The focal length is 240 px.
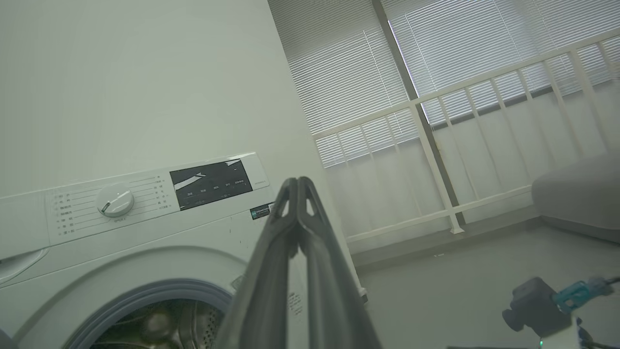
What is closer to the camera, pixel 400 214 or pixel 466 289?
pixel 466 289

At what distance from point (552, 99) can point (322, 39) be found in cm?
167.7

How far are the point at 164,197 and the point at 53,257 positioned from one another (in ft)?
0.589

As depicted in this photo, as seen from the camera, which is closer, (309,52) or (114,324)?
(114,324)

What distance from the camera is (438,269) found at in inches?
53.07

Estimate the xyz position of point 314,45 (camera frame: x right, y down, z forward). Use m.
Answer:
(0.054, -0.953, 1.832)

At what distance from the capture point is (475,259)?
4.229 feet

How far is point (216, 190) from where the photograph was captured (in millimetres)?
505

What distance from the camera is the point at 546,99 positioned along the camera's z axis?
60.99 inches

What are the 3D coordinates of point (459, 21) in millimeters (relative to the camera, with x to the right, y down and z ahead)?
(1079, -1039, 1626)

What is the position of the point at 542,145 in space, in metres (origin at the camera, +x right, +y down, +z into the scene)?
(1.642, -0.160, 1.581)

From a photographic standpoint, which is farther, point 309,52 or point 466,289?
point 309,52

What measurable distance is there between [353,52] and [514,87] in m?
1.156

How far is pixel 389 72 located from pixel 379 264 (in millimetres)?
1410

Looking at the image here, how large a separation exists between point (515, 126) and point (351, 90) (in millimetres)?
1184

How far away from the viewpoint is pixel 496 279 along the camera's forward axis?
3.471ft

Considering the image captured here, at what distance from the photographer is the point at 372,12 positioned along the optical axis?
1.732 m

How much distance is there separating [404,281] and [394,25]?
1.753 m

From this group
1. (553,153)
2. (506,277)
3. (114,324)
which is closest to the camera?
(114,324)

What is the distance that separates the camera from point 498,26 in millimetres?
1572

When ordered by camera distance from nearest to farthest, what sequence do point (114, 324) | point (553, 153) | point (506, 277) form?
point (114, 324), point (506, 277), point (553, 153)

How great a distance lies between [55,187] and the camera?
0.382m

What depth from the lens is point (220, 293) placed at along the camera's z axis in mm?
463
